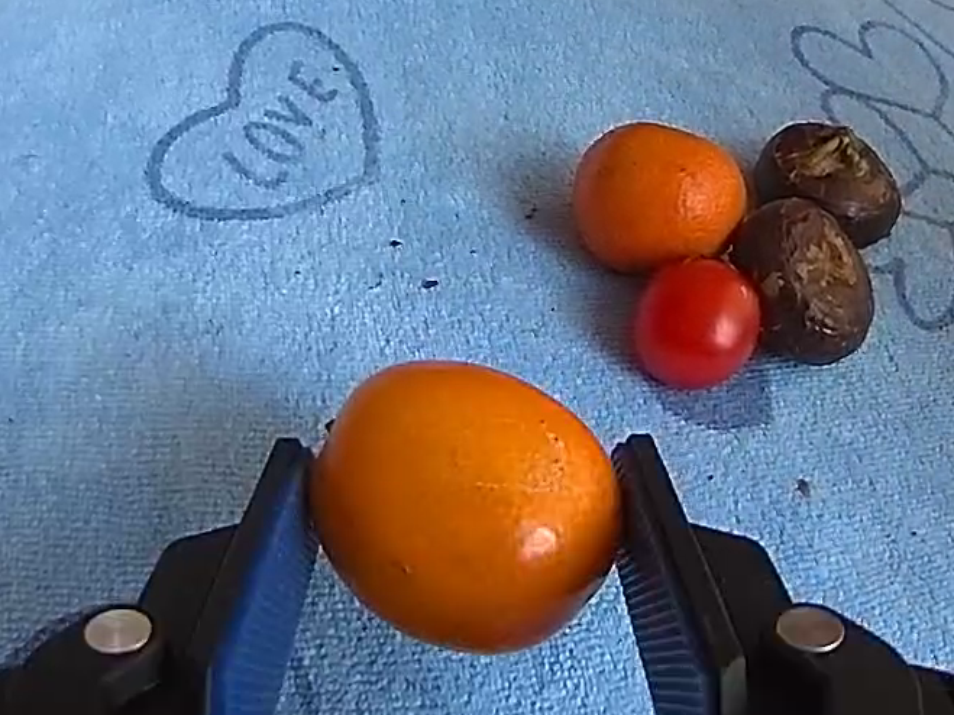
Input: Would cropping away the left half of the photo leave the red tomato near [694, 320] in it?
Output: Yes.
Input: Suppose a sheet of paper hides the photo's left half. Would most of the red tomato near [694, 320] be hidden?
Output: No.
